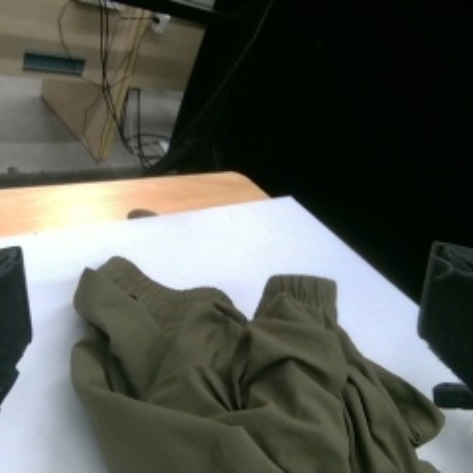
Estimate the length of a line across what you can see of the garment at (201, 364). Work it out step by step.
True span ≈ 18.1 cm
Edges: (71, 364), (375, 364)
Span in the image = 375 - 71 = 304 px
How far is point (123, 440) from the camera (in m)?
0.212
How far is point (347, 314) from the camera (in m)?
0.470
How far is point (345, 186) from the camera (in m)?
1.332
